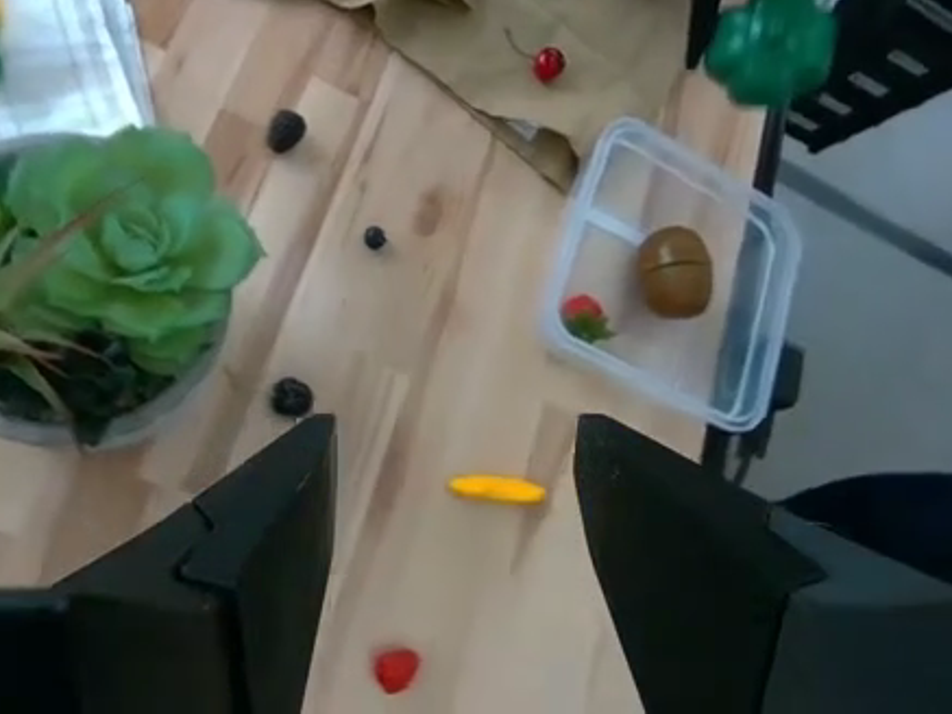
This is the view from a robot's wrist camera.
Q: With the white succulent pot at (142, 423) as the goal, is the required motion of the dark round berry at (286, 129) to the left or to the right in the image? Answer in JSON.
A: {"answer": "left"}
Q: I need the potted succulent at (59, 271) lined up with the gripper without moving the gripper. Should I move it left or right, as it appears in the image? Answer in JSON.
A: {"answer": "right"}
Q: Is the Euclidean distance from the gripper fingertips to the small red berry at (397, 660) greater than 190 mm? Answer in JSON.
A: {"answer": true}
